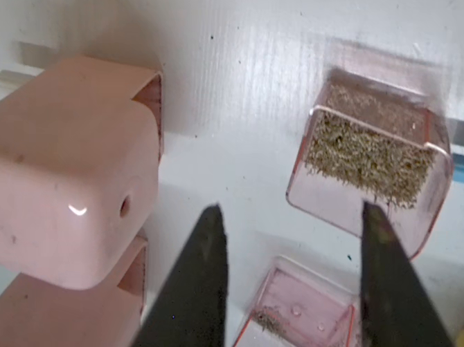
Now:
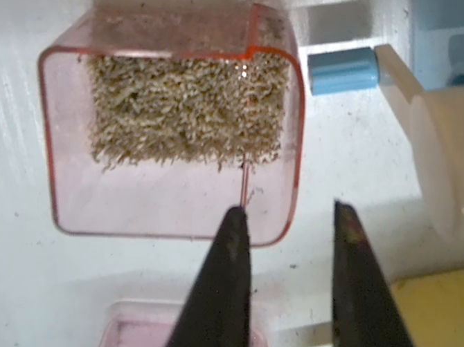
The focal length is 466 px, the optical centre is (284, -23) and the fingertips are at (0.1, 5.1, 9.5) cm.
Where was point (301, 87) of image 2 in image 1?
[447, 174]
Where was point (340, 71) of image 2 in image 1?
out of view
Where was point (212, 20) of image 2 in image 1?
[398, 110]
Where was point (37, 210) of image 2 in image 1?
[256, 179]
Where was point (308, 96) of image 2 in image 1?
[450, 181]
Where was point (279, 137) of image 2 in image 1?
[416, 195]
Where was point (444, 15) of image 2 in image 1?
out of view
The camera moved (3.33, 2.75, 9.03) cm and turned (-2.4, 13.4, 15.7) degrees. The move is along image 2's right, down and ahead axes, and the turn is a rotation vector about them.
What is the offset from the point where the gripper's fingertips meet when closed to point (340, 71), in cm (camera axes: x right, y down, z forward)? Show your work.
Same point in image 1: out of view, so can't triangulate
Depth ≈ 12.7 cm
Right of the camera ≈ 1.5 cm
Down from the camera ≈ 2.4 cm
Offset = (right, down, depth) - fingertips = (1.5, 2.4, 12.7) - (0.1, 5.1, 9.5) = (1.4, -2.7, 3.2) cm
Would closing now pinch that exact spot? no
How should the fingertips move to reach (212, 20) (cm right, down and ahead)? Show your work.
Same point in image 1: (398, 110)
Lens distortion: small
Without the rotation = (398, 110) rotated by (2.4, -13.4, -15.7) degrees = (315, 65)
Shift in x = 315 - 212 = 103 px
Pixels from centre = 315 - 284 = 31 px
Depth = (focal length · move right - pixels from centre · move ahead) / shift = (466 · 3.33 - 31 · 9.03) / 103 = (1551.78 - 279.93) / 103 = 1271.85 / 103 = 12.3 cm
Right of the camera = (x - centre x) · depth / focal length = (212 - 284) · 12.3 / 466 = -1.9 cm
Down from the camera = (y - centre y) · depth / focal length = (20 - (-23)) · 12.3 / 466 = 1.1 cm
Offset = (right, down, depth) - fingertips = (-1.9, 1.1, 12.3) - (0.1, 5.1, 9.5) = (-2.0, -4.0, 2.8) cm
Would closing now pinch that exact spot? no
